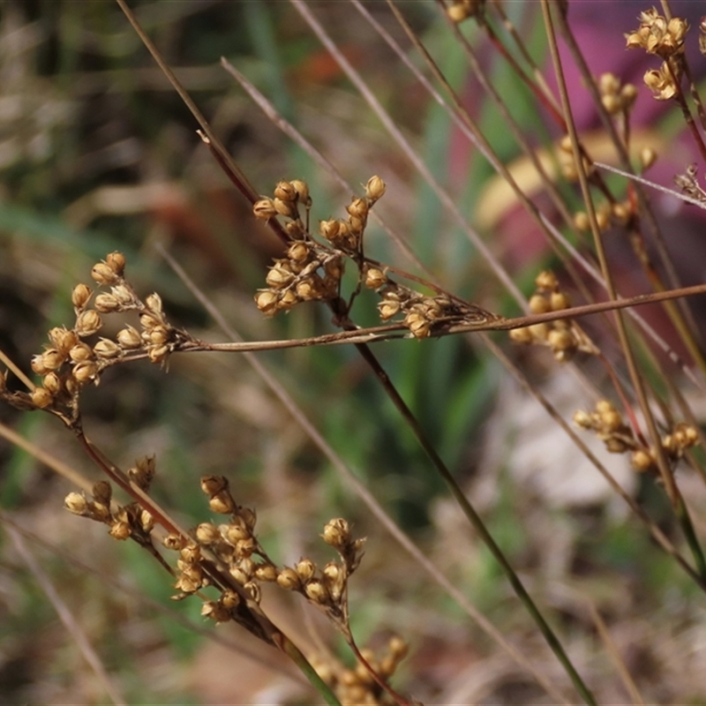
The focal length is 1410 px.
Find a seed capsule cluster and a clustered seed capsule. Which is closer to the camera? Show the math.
Seed capsule cluster: pixel (309, 252), depth ~ 17.4 cm
Clustered seed capsule: pixel (627, 437), depth ~ 20.6 cm
Depths: 17.4 < 20.6
Answer: seed capsule cluster
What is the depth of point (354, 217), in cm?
17.3
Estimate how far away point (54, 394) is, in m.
0.174
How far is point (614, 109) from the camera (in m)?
0.220
